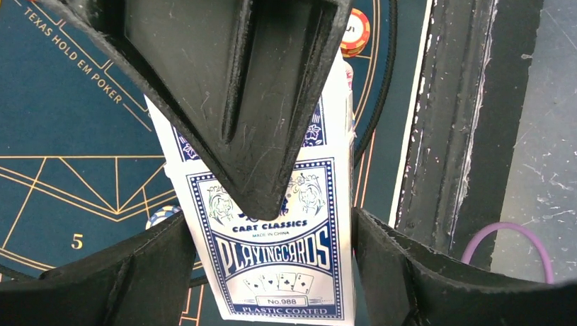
Comparing the spot at [335, 111] and the spot at [536, 131], the more distant object is the spot at [536, 131].
Comparing the spot at [211, 157] and the spot at [452, 282], the more distant object is the spot at [211, 157].
Comparing the spot at [435, 117] and the spot at [115, 284], the more distant object is the spot at [435, 117].
The distance from the camera to the spot at [175, 237] is 11.5 cm.
The Euclidean distance from the spot at [115, 284] to the spot at [536, 131] measures 40.0 cm.
